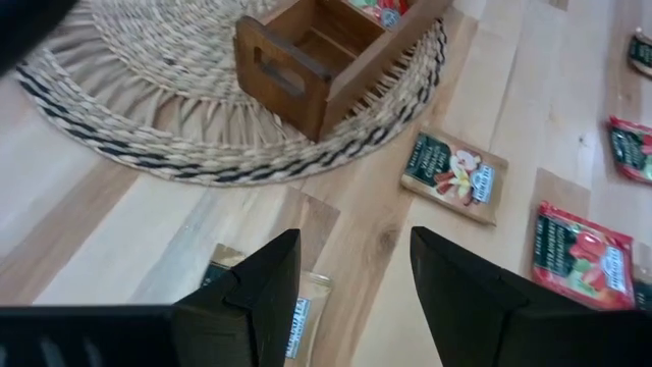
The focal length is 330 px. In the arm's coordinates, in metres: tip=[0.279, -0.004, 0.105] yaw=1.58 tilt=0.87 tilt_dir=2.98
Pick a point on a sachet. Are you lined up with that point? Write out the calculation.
Sachet: pixel (305, 305)
Going straight down, the gripper lands at: (312, 301)
Offset right in the image ≈ -0.004 m
Offset up in the image ≈ -0.003 m
Image right, in the arm's axes = (cos(yaw), sin(yaw)) = (cos(1.58), sin(1.58)) = (-0.009, 1.000)
Image up, in the arm's axes = (-sin(yaw), cos(yaw)) = (-1.000, -0.009)
Move = offset right * image right + offset up * image up = -0.004 * (-0.009, 1.000) + (-0.003) * (-1.000, -0.009) = (0.003, -0.004) m
Target = tip + move = (0.279, -0.004) + (0.003, -0.004) = (0.282, -0.008) m
Distance to move = sqrt(0.003^2 + (-0.004)^2) = 0.005 m
Lined up (within 0.02 m)? 0.005 < 0.02, so yes
